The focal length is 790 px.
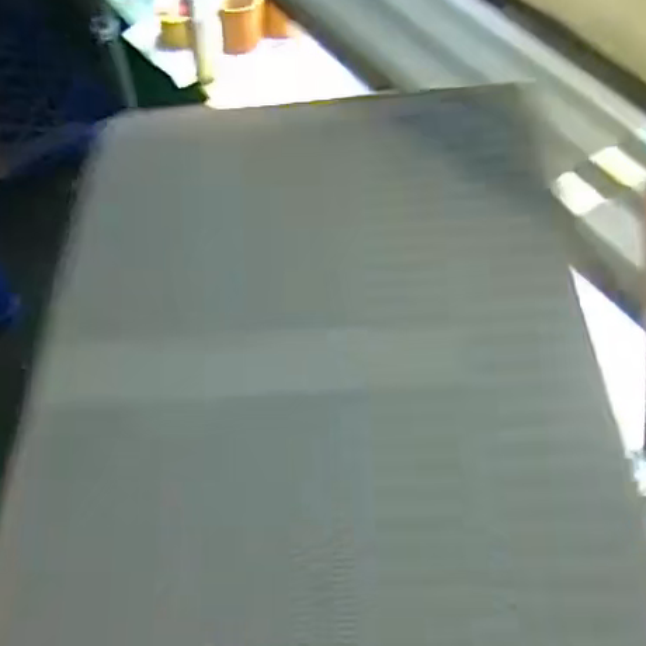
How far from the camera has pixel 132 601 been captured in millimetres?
467

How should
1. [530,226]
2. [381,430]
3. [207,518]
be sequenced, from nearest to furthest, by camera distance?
[207,518], [381,430], [530,226]

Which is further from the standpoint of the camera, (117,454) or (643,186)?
(643,186)

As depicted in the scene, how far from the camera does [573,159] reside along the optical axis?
816 millimetres

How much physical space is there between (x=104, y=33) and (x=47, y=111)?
52.9cm

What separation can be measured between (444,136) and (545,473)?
1.185 ft

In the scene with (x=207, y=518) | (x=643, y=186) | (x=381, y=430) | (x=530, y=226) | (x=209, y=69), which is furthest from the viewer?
(x=209, y=69)

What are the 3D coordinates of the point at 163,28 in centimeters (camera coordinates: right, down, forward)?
(-29.5, -54.5, 143.5)

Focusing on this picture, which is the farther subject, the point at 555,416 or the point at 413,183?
the point at 413,183

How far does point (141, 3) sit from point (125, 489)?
49.28 inches

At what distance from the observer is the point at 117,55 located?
174.2cm

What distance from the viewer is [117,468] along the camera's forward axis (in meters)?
0.517

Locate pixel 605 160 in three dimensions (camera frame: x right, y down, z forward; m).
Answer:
(0.283, -0.163, 0.799)

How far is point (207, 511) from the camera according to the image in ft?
1.667

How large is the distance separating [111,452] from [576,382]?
12.15 inches

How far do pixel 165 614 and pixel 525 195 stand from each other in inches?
18.89

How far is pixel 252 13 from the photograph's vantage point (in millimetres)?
1371

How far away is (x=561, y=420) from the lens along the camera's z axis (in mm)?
521

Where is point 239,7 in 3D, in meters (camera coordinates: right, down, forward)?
(-0.146, -0.553, 1.363)

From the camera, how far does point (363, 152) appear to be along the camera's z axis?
0.732 metres

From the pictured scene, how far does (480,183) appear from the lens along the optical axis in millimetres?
736

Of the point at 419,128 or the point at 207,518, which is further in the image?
the point at 419,128

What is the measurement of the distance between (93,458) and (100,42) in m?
1.496
